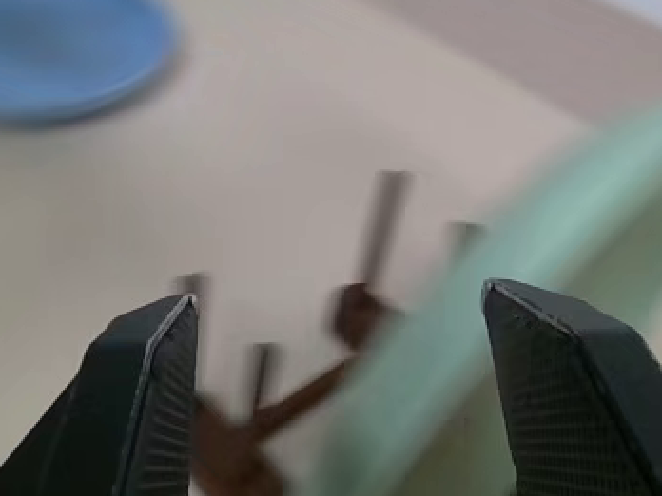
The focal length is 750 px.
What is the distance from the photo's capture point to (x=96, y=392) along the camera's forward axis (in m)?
0.070

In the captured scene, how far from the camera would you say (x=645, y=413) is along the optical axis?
69 millimetres

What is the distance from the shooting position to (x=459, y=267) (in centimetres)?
13.7

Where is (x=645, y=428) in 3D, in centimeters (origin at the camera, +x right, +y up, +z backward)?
(2.8, -1.6, -6.7)

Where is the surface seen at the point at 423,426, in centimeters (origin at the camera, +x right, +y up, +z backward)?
(1.5, -2.9, -12.4)

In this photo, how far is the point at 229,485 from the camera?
11.35 inches

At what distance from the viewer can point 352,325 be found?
330 millimetres

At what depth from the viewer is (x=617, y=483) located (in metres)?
0.068

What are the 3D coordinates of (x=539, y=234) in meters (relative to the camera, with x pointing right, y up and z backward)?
(0.037, 0.002, -0.138)

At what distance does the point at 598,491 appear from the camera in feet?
0.232

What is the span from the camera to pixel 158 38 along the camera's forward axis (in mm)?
508

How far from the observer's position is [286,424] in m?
0.308
